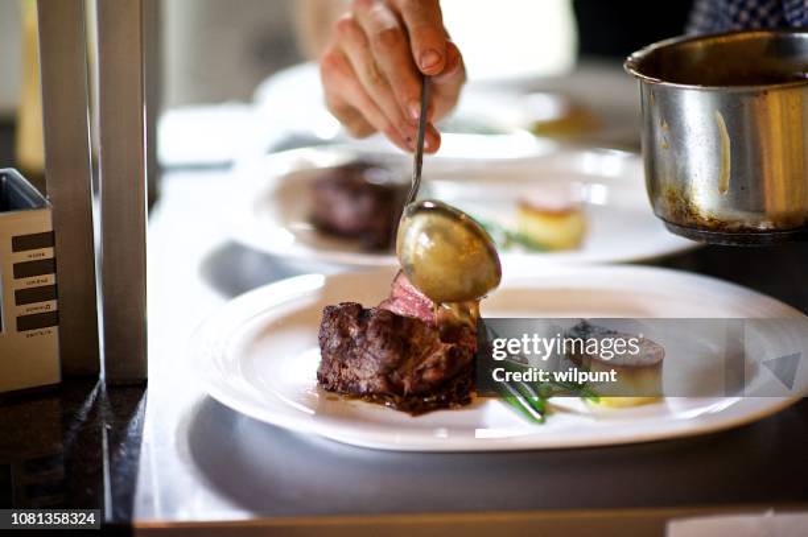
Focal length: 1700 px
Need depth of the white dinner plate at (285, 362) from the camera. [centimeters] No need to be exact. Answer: 88 cm
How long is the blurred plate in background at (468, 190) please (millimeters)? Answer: 329 mm
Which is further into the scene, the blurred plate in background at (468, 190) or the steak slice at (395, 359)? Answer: The blurred plate in background
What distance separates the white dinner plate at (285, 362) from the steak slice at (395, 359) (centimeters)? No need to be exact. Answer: 8 cm
